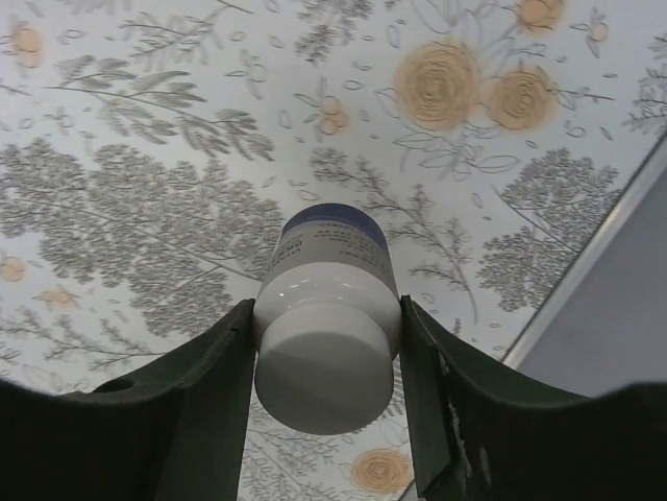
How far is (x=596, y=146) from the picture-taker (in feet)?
0.67

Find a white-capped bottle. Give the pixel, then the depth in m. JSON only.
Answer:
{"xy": [331, 261], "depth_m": 0.121}

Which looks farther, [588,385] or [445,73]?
[588,385]

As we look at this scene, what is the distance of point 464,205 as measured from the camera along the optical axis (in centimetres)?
21.3

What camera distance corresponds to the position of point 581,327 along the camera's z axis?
0.23 meters

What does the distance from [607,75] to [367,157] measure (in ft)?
0.39

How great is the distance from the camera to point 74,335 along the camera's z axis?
0.24 meters

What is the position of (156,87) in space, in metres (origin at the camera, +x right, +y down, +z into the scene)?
(-0.084, -0.080, 0.194)

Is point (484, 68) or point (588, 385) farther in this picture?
point (588, 385)

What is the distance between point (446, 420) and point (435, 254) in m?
0.14

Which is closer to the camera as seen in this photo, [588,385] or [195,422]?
[195,422]

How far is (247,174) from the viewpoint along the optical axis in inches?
8.17

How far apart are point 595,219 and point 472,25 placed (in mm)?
119

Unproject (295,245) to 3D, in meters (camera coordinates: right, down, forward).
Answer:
(-0.013, -0.003, 0.134)

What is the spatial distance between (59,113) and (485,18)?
206mm

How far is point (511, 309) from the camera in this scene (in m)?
0.23

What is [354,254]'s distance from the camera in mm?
127

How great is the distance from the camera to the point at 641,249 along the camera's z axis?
0.731 feet
